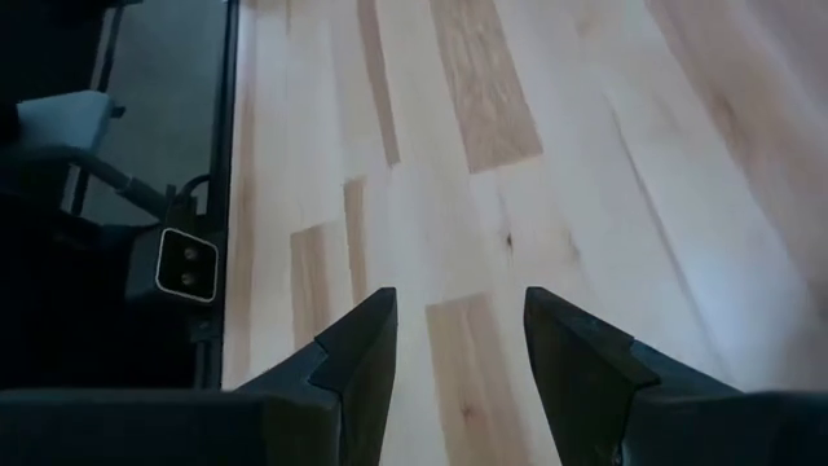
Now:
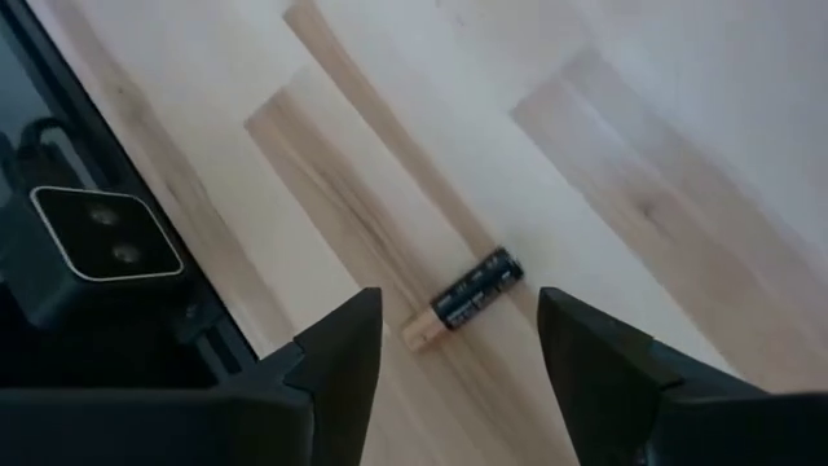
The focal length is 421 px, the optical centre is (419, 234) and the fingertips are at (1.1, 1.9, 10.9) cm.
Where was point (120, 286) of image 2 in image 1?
[172, 298]
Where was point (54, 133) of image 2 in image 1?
[202, 187]
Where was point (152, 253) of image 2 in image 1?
[200, 282]
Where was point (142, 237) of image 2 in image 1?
[201, 271]
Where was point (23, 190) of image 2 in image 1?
[163, 227]
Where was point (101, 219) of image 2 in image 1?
[188, 254]
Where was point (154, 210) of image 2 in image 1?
[221, 257]
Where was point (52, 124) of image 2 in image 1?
[204, 179]
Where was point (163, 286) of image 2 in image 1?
[196, 304]
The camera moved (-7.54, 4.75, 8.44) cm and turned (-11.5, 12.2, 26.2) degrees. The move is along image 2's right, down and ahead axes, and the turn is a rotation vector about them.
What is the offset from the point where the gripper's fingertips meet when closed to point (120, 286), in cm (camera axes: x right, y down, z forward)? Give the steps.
Match in image 1: (172, 298)
Lens distortion: small
Corrected for the turn = (172, 298) rotated by (11.5, -12.2, -26.2) degrees = (93, 354)
Disparity in y = 354 - 286 = 68 px
Pixels from centre = 354 - 234 = 120 px
Depth = (focal length * move down - pixels from centre * move ahead) / disparity = (421 * 4.75 - 120 * 8.44) / 68 = (1999.75 - 1012.8) / 68 = 986.95 / 68 = 14.5 cm
Right of the camera = (x - centre x) * depth / focal length = (120 - 419) * 14.5 / 421 = -10.3 cm
Down from the camera = (y - centre y) * depth / focal length = (286 - 234) * 14.5 / 421 = 1.8 cm
From the fingertips = (right, down, depth) - fingertips = (-10.3, 1.8, 14.5) - (1.1, 1.9, 10.9) = (-11.4, -0.1, 3.6) cm
Between the fingers? no
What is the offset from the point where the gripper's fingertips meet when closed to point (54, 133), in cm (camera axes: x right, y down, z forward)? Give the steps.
Match in image 1: (202, 187)
Lens distortion: small
Corrected for the turn = (202, 187) rotated by (11.5, -12.2, -26.2) degrees = (50, 231)
Disparity in y = 231 - 133 = 98 px
Pixels from centre = 231 - 234 = -3 px
Depth = (focal length * move down - pixels from centre * move ahead) / disparity = (421 * 4.75 - (-3) * 8.44) / 98 = (1999.75 - (-25.32)) / 98 = 2025.07 / 98 = 20.7 cm
Right of the camera ~ -18.2 cm
Down from the camera ~ -5.0 cm
From the fingertips = (right, down, depth) - fingertips = (-18.2, -5.0, 20.7) - (1.1, 1.9, 10.9) = (-19.3, -6.9, 9.8) cm
Between the fingers? no
